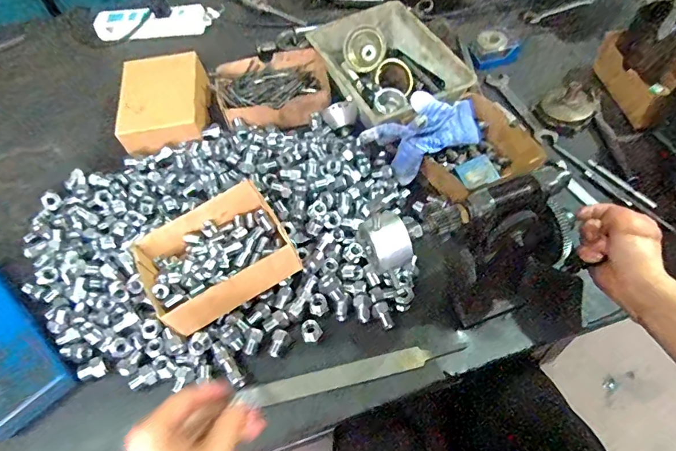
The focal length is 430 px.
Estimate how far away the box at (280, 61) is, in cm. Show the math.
Edges: (215, 90), (331, 90)
Real span ≈ 18.4 cm
Span in the image = 331 − 215 = 116 px
Depth = focal length × real span ÷ span in the image = 430 × 18.4 ÷ 116 = 68.2 cm
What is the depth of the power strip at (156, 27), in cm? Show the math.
Edges: (93, 25), (219, 16)
Real span ≈ 24.1 cm
Span in the image = √((219 − 93)² + (25 − 16)²) = 126 px
Depth = focal length × real span ÷ span in the image = 430 × 24.1 ÷ 126 = 82.2 cm
